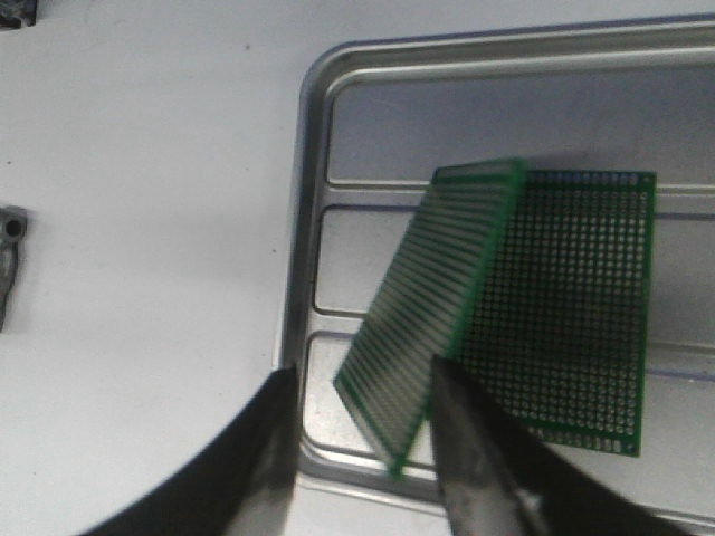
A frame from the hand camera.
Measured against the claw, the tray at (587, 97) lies right.
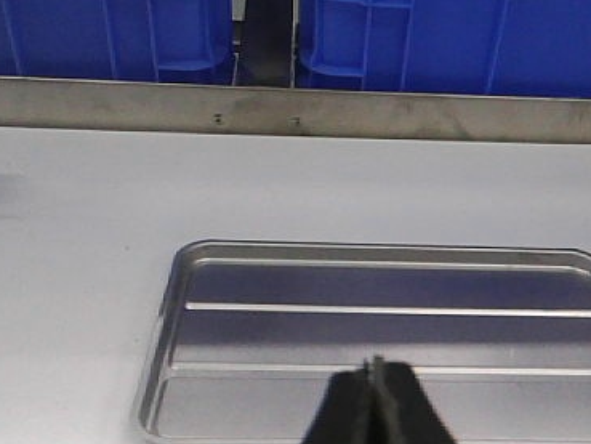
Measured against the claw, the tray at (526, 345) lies right.
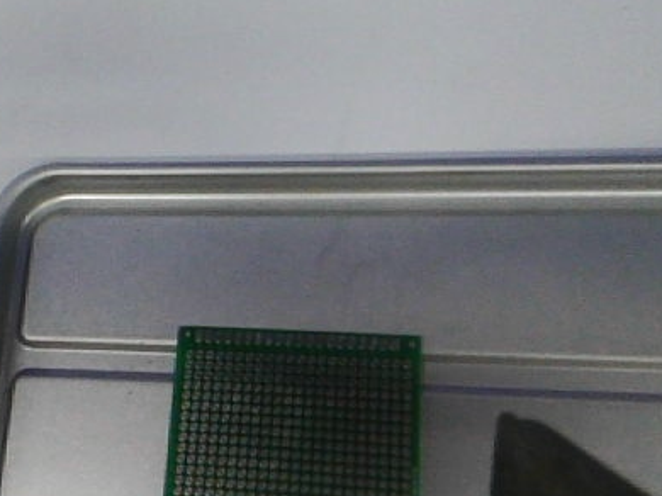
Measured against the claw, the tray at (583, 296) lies right.
